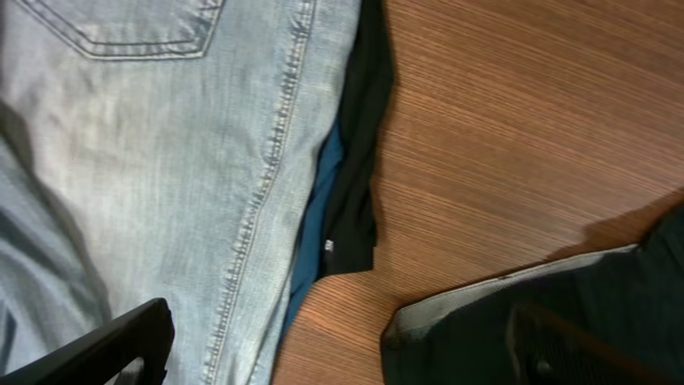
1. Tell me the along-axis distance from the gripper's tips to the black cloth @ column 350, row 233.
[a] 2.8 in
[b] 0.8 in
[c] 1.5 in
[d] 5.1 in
d
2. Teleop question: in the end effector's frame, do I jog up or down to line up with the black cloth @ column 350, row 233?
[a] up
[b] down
b
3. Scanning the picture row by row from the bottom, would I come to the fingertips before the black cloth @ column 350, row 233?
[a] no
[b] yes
b
